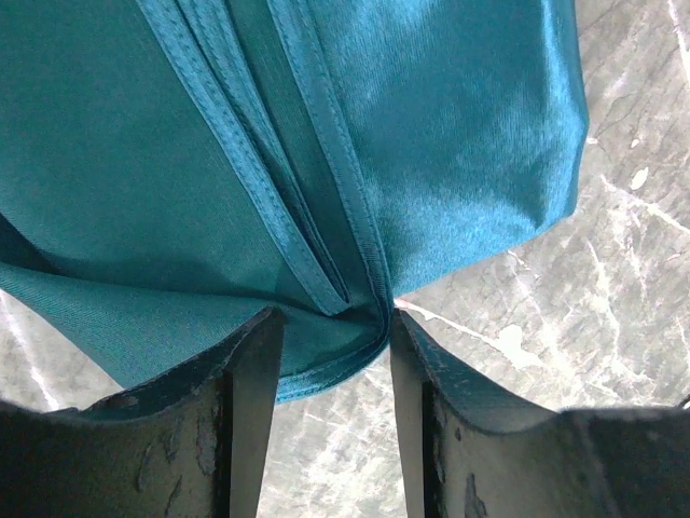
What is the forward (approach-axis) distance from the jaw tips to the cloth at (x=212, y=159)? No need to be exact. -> Approx. 1 inch.
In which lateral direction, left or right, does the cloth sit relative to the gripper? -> Left.
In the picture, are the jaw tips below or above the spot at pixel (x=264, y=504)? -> In the picture, the jaw tips are above the spot at pixel (x=264, y=504).
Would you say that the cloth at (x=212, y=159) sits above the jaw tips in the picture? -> Yes.
